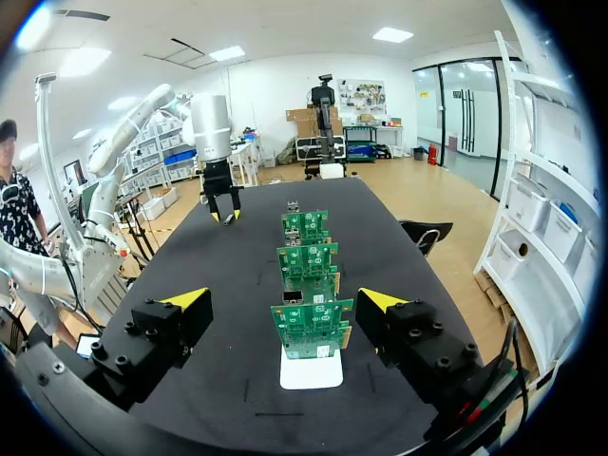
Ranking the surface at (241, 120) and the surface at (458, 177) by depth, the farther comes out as the surface at (241, 120).
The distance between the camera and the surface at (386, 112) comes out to 12.2 feet.
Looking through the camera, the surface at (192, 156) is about 13.2 feet away.
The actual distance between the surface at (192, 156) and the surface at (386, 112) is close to 14.9 feet.
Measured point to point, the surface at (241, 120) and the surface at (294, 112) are 3.8 feet apart.
